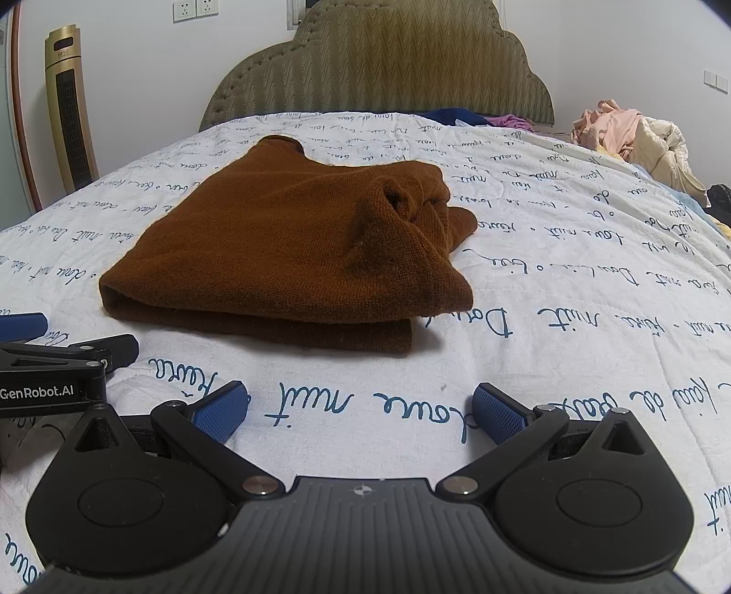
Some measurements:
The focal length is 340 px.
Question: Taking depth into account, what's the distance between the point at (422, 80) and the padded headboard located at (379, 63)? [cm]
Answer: 23.8

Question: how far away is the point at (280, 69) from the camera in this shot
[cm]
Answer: 102.8

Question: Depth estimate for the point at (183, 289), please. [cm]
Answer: 15.3

